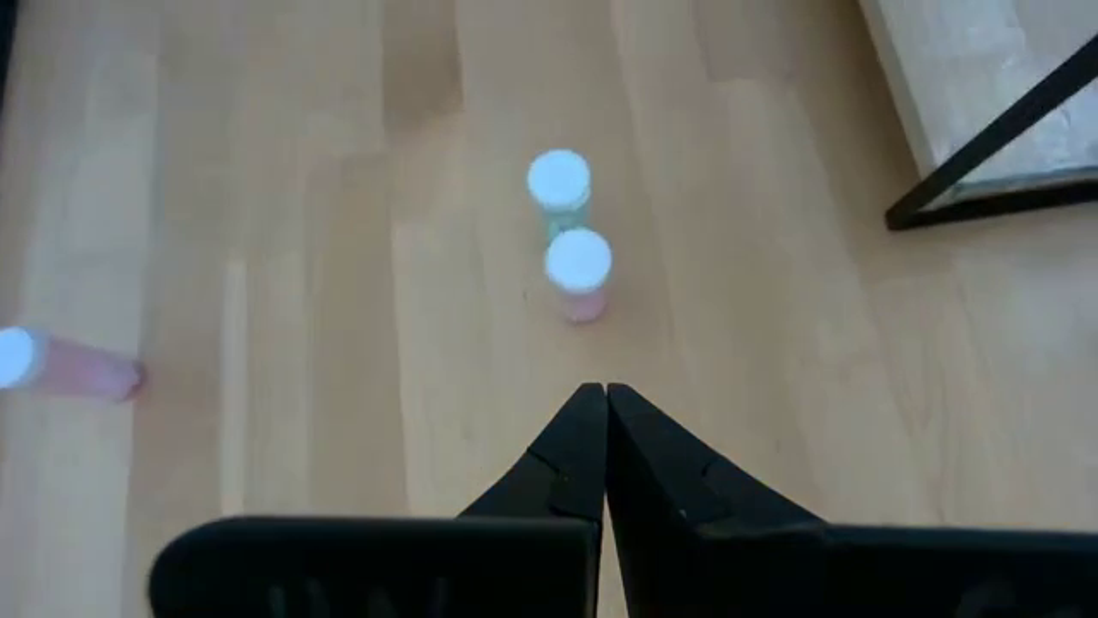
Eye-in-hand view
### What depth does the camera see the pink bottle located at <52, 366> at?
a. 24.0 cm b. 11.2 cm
a. 24.0 cm

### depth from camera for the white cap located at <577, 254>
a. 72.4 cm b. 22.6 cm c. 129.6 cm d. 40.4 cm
b. 22.6 cm

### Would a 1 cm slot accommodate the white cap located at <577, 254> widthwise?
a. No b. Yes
a. No

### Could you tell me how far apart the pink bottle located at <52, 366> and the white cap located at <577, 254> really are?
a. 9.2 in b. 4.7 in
a. 9.2 in

